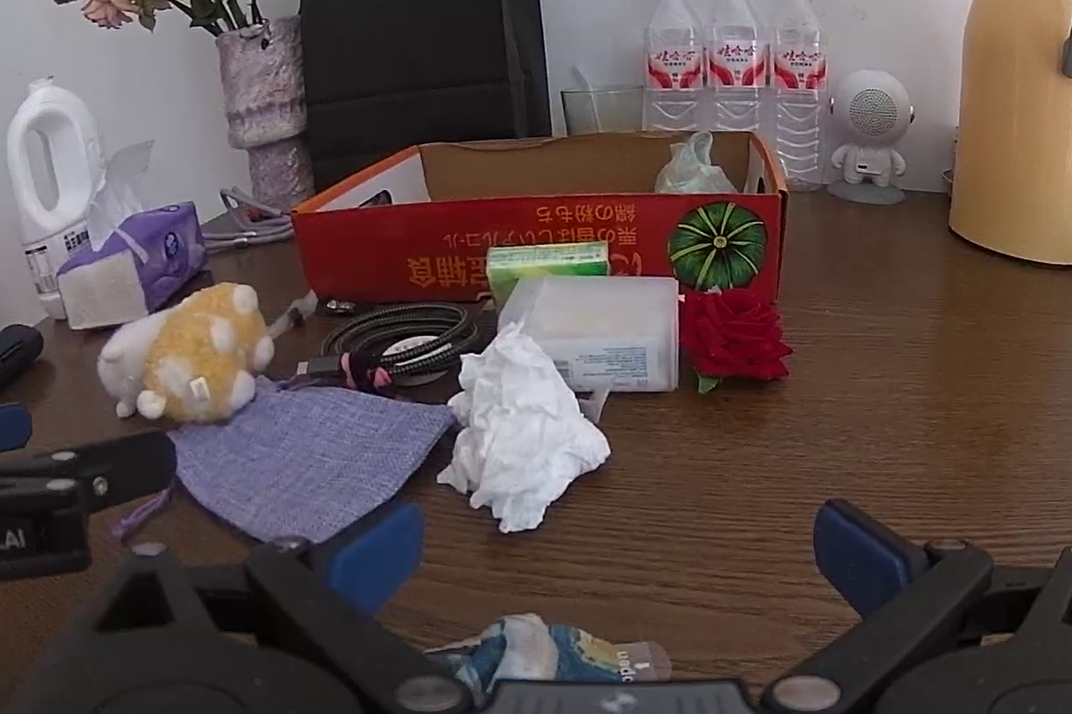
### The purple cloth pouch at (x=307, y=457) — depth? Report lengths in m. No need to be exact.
0.26 m

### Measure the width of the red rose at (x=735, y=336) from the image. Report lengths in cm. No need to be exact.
5 cm

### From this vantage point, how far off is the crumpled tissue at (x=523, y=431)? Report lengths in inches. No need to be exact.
10 in

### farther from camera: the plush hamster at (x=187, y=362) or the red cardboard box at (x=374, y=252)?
the red cardboard box

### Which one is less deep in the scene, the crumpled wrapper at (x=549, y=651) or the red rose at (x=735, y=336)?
the crumpled wrapper

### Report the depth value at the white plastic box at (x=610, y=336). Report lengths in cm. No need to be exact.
29 cm

